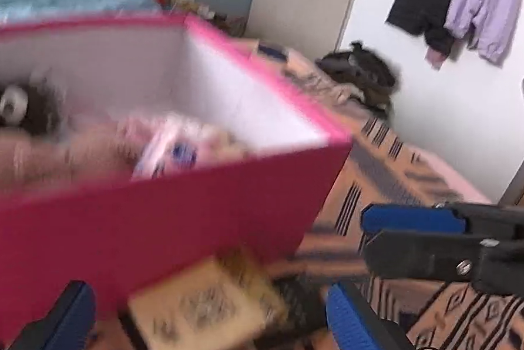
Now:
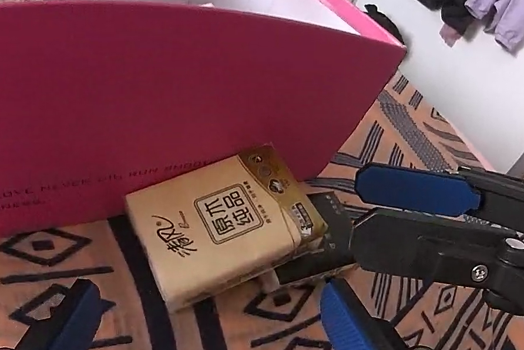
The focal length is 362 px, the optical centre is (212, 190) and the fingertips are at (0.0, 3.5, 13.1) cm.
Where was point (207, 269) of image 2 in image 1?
out of view
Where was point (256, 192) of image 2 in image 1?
[228, 289]
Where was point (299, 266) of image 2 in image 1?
[274, 337]
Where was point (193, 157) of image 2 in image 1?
[180, 260]
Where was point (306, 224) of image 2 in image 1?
[271, 310]
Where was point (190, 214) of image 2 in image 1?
[179, 310]
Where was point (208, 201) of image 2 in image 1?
[193, 299]
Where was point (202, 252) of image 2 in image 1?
[191, 338]
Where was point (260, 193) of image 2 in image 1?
[232, 290]
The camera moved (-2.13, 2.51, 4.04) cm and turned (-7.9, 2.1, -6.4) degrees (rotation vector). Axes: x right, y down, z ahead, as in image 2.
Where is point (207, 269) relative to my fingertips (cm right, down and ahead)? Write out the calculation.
Match in image 1: out of view, so can't triangulate
Depth ≈ 13.5 cm
Right of the camera = (x - centre x) * depth / focal length = (207 - 212) * 13.5 / 362 = -0.2 cm
Down from the camera = (y - centre y) * depth / focal length = (269 - 190) * 13.5 / 362 = 2.9 cm
Offset = (right, down, depth) - fingertips = (-0.2, 2.9, 13.5) - (0.0, 3.5, 13.1) = (-0.2, -0.6, 0.4) cm
If I closed now, would that point be between the fingertips? maybe
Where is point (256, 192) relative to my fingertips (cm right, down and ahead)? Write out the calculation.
Match in image 1: (228, 289)
Lens distortion: small
With the camera's turn undone = (228, 289) rotated by (7.9, -2.1, 6.4) degrees = (206, 237)
Parallax in x = 206 - 256 = -50 px
Pixels from centre = 206 - 212 = -6 px
Depth = (focal length * move right - pixels from centre * move ahead) / parallax = (362 * (-2.13) - (-6) * 4.04) / (-50) = (-771.06 - (-24.24)) / (-50) = -746.82 / (-50) = 14.9 cm
Right of the camera = (x - centre x) * depth / focal length = (256 - 212) * 14.9 / 362 = 1.8 cm
Down from the camera = (y - centre y) * depth / focal length = (192 - 190) * 14.9 / 362 = 0.1 cm
Offset = (right, down, depth) - fingertips = (1.8, 0.1, 14.9) - (0.0, 3.5, 13.1) = (1.8, -3.4, 1.8) cm
If I closed now, would that point be between the fingertips? no
